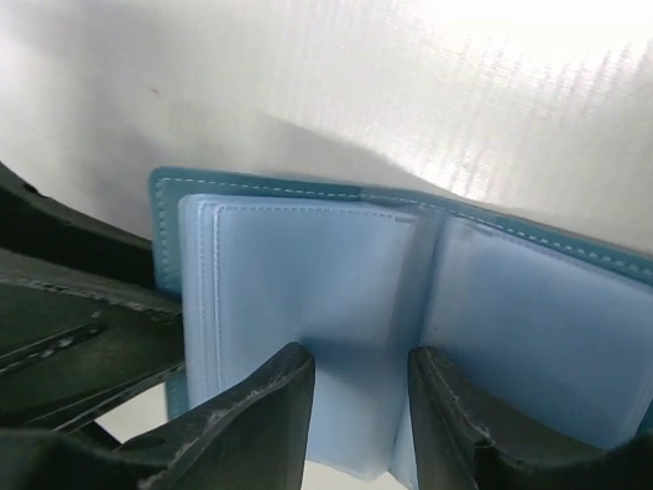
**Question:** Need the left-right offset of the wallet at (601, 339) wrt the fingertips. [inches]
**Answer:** About 2.3 in to the right.

